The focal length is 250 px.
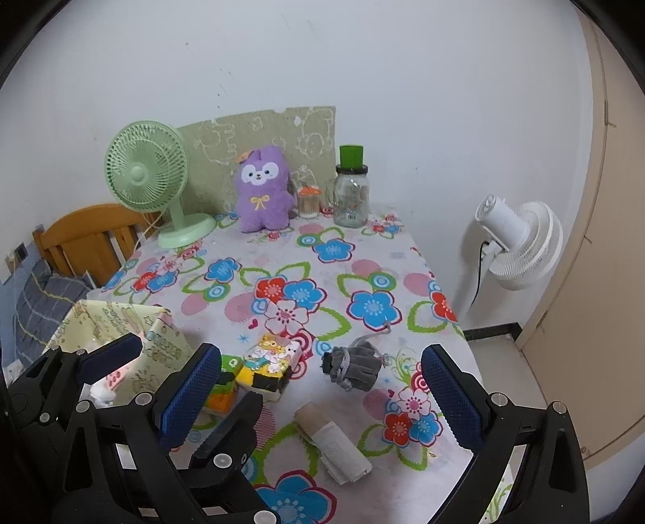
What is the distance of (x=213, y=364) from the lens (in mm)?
103

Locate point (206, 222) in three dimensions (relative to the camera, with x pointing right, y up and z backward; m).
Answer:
(-0.306, 0.143, -0.608)

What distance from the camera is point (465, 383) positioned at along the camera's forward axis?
75mm

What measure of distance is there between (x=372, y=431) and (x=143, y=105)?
91.5 centimetres

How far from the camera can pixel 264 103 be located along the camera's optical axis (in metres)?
0.516

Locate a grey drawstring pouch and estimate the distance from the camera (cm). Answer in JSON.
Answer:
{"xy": [355, 367], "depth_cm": 24.7}

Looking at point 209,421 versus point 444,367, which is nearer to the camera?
point 444,367

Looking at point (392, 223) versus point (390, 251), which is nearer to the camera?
point (390, 251)

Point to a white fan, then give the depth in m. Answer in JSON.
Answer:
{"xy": [520, 245], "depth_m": 0.524}

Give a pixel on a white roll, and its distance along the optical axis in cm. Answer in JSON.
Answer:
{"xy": [335, 439], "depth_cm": 19.9}

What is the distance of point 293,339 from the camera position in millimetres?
325

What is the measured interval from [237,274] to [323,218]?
0.933ft

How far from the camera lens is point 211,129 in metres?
0.545

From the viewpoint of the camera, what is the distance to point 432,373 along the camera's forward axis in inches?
3.82

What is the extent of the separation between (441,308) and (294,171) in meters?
0.509

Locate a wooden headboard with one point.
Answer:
(89, 237)

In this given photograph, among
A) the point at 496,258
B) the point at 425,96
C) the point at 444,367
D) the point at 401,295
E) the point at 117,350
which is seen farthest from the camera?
the point at 496,258

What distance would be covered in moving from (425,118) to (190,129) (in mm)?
651

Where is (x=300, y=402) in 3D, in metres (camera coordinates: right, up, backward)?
(-0.022, -0.141, -0.250)

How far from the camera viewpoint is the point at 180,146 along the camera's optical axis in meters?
0.402

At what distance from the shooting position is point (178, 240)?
0.551m
